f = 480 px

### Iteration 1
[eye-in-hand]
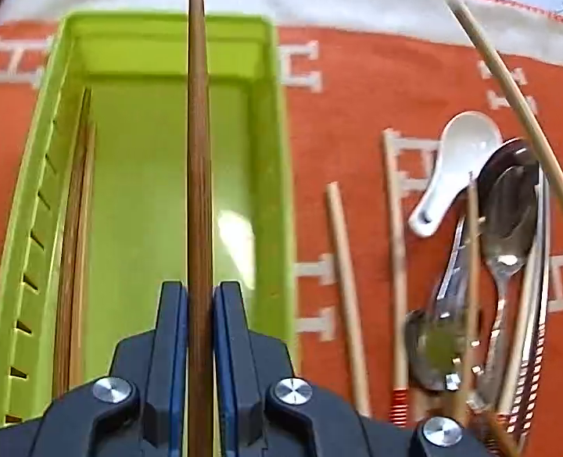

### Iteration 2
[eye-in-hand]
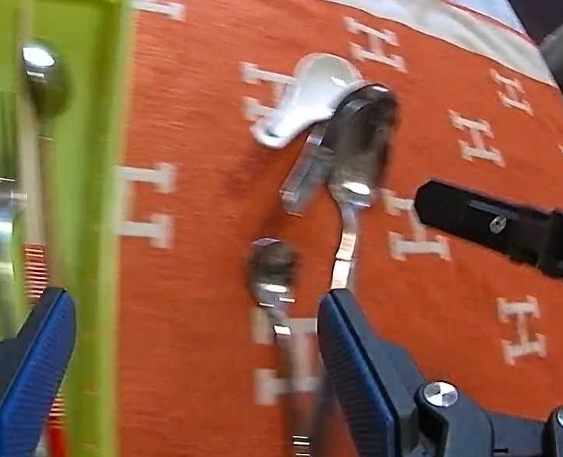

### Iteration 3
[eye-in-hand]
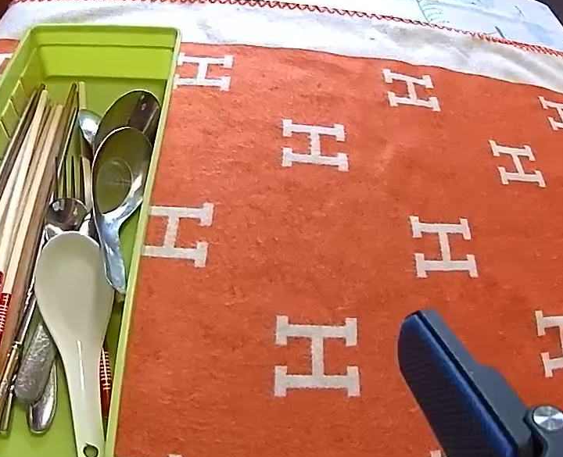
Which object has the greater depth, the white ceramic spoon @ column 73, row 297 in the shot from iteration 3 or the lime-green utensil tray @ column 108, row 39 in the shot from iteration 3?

the lime-green utensil tray

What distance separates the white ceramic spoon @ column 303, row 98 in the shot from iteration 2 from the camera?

0.275 metres

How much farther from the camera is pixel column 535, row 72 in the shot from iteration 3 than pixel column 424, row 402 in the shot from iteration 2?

0.362 metres

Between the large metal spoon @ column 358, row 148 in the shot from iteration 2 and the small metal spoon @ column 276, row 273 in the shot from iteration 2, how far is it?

0.093 metres

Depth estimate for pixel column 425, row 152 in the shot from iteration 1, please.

0.286 metres

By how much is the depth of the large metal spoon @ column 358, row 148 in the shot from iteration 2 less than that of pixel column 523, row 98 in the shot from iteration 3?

0.143 metres

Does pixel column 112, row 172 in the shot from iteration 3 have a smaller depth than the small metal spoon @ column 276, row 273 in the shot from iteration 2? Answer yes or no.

no

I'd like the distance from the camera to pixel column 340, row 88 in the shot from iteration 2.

0.294 metres

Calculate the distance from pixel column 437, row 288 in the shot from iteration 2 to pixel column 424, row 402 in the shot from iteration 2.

0.207 metres

